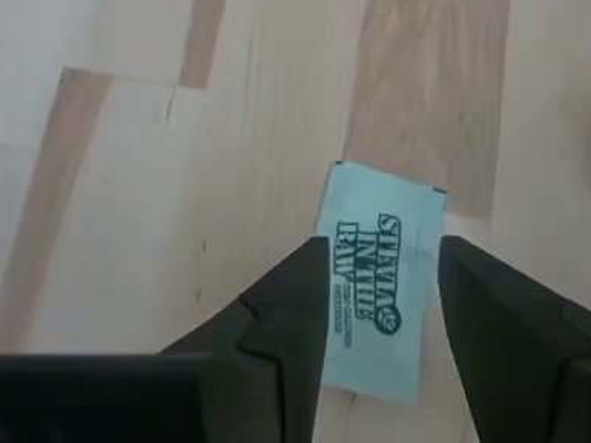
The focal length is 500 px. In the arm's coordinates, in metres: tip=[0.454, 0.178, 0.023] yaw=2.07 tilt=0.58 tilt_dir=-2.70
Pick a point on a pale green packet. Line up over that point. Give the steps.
Pale green packet: at (382, 212)
Spot straight below the gripper: (372, 258)
Error right in the picture ≈ 0.004 m
Error up in the picture ≈ 0.013 m
Picture right, in the arm's axes = (cos(yaw), sin(yaw)) = (cos(2.07), sin(2.07)) = (-0.479, 0.878)
Picture up, in the arm's axes = (-sin(yaw), cos(yaw)) = (-0.878, -0.479)
Move = error right × picture right + error up × picture up = 0.004 × (-0.479, 0.878) + 0.013 × (-0.878, -0.479) = (-0.013, -0.003) m
Goal = tip + move = (0.454, 0.178) + (-0.013, -0.003) = (0.441, 0.175) m
Length of the move = √((-0.013)² + (-0.003)²) = 0.013 m
Lined up before moving (within 0.02 m)? 0.013 < 0.02, so yes
